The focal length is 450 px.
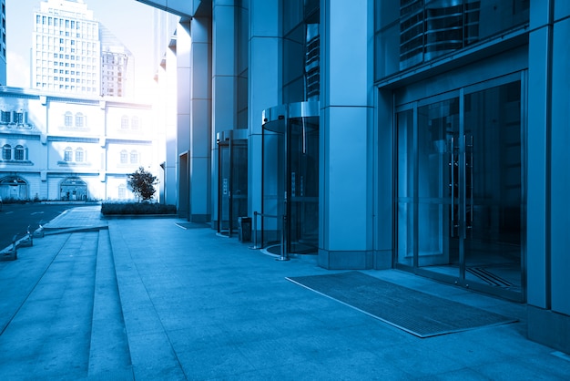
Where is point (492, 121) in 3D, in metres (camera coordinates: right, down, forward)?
(3.37, -1.12, 7.29)

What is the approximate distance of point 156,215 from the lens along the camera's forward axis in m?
28.5

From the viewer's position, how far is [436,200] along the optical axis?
845 centimetres

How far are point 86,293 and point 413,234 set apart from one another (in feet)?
20.7

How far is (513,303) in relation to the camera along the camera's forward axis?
6.65 meters

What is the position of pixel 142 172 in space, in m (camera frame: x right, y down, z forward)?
(-13.61, -1.70, 42.78)

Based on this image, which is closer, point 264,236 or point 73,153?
point 264,236

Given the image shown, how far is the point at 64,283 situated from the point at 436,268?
737 centimetres

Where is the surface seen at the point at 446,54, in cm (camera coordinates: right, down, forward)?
(268, -226, 742)

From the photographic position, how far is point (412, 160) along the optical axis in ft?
30.5

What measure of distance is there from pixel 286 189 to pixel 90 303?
5.42m

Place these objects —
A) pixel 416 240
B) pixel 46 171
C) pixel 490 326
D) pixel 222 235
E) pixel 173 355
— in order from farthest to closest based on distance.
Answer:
pixel 46 171, pixel 222 235, pixel 416 240, pixel 490 326, pixel 173 355

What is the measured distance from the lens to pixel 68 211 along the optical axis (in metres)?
36.8

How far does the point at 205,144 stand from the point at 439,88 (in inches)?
663

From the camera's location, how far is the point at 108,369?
438 cm

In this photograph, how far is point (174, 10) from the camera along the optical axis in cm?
2409

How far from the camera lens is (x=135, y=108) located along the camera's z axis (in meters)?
67.4

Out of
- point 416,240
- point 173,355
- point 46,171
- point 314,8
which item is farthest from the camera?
point 46,171

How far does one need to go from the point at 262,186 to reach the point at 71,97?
193 ft

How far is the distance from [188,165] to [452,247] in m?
19.4

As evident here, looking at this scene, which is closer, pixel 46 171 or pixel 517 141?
pixel 517 141

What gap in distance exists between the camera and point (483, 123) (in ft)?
24.3

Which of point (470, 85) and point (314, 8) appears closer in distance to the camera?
point (470, 85)
